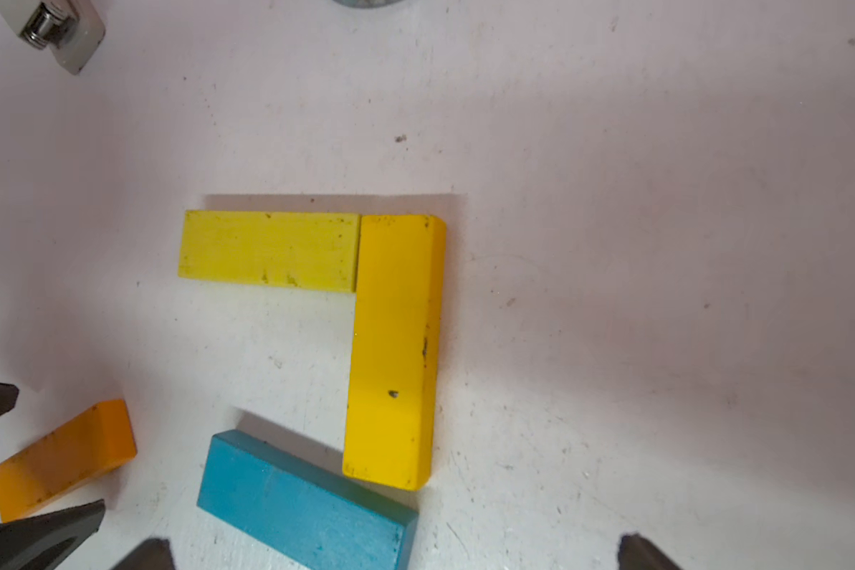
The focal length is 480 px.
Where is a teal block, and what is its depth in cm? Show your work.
Position in the image: (305, 516)
Edge pixels: (206, 463), (408, 564)
Size in pixels = √((408 - 206)² + (564 - 463)²) = 226 px
Real size ≈ 9.2 cm
Distance from the camera = focal length · real size / size in pixels = 480 · 9.2 / 226 = 19.5 cm
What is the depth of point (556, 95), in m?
0.180
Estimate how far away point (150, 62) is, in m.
0.262
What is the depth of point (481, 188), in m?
0.187
